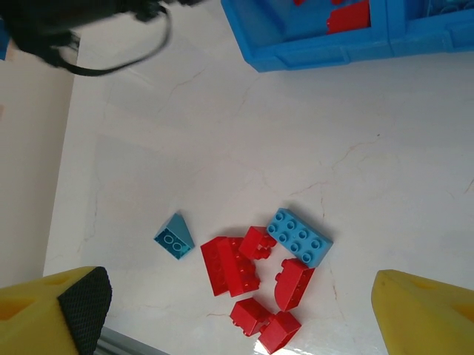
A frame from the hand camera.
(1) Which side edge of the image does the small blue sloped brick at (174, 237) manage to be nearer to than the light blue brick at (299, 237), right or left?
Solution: left
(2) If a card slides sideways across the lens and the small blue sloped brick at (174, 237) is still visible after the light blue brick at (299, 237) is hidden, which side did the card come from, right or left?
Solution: right
